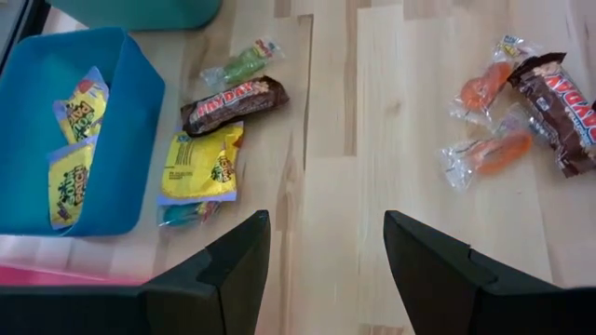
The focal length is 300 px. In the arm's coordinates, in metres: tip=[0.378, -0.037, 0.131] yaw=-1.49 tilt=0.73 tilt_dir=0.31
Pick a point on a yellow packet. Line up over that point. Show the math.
Yellow packet: at (200, 166)
Going straight down, the gripper lands at: (347, 254)
Offset right in the picture ~ -0.124 m
Offset up in the picture ~ 0.076 m
Picture right, in the arm's axes = (cos(yaw), sin(yaw)) = (cos(-1.49), sin(-1.49)) = (0.081, -0.997)
Picture up, in the arm's axes = (-sin(yaw), cos(yaw)) = (0.997, 0.081)
Move = offset right * picture right + offset up * picture up = -0.124 * (0.081, -0.997) + 0.076 * (0.997, 0.081) = (0.066, 0.130) m
Target = tip + move = (0.378, -0.037) + (0.066, 0.130) = (0.444, 0.093) m
Length of the move = sqrt(0.066**2 + 0.130**2) = 0.146 m
Lined up before moving (within 0.02 m)? 0.146 >= 0.02, so no
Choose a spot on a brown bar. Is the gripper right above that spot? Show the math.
Brown bar: at (233, 100)
Going straight down, the gripper lands at: (347, 254)
Offset right in the picture ~ -0.092 m
Offset up in the picture ~ 0.130 m
Picture right, in the arm's axes = (cos(yaw), sin(yaw)) = (cos(-1.49), sin(-1.49)) = (0.081, -0.997)
Picture up, in the arm's axes = (-sin(yaw), cos(yaw)) = (0.997, 0.081)
Move = offset right * picture right + offset up * picture up = -0.092 * (0.081, -0.997) + 0.130 * (0.997, 0.081) = (0.122, 0.102) m
Target = tip + move = (0.378, -0.037) + (0.122, 0.102) = (0.500, 0.065) m
Length of the move = sqrt(0.122**2 + 0.102**2) = 0.159 m
Lined up (within 0.02 m)? 0.159 >= 0.02, so no
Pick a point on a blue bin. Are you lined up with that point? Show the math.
Blue bin: at (130, 112)
Going straight down, the gripper lands at: (347, 254)
Offset right in the picture ~ -0.181 m
Offset up in the picture ~ 0.120 m
Picture right, in the arm's axes = (cos(yaw), sin(yaw)) = (cos(-1.49), sin(-1.49)) = (0.081, -0.997)
Picture up, in the arm's axes = (-sin(yaw), cos(yaw)) = (0.997, 0.081)
Move = offset right * picture right + offset up * picture up = -0.181 * (0.081, -0.997) + 0.120 * (0.997, 0.081) = (0.105, 0.190) m
Target = tip + move = (0.378, -0.037) + (0.105, 0.190) = (0.483, 0.153) m
Length of the move = sqrt(0.105**2 + 0.190**2) = 0.217 m
Lined up (within 0.02 m)? 0.217 >= 0.02, so no
